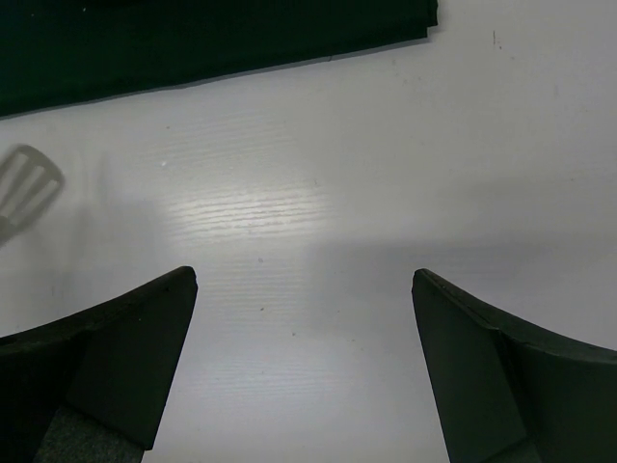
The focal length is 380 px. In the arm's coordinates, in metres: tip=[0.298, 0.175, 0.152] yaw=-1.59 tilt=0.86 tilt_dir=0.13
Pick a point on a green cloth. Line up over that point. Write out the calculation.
Green cloth: pixel (69, 52)
Where the gripper would land: (341, 250)
Gap right in the image ≈ -0.214 m
Gap up in the image ≈ 0.155 m
Image right, in the arm's axes = (cos(yaw), sin(yaw)) = (cos(-1.59), sin(-1.59)) = (-0.019, -1.000)
Image up, in the arm's axes = (-sin(yaw), cos(yaw)) = (1.000, -0.019)
Move = gap right × image right + gap up × image up = -0.214 × (-0.019, -1.000) + 0.155 × (1.000, -0.019) = (0.159, 0.211) m
New position = tip + move = (0.298, 0.175) + (0.159, 0.211) = (0.457, 0.386) m
Distance to move = √(0.159² + 0.211²) = 0.264 m
Lined up before the move (within 0.02 m)? 0.264 ≥ 0.02, so no
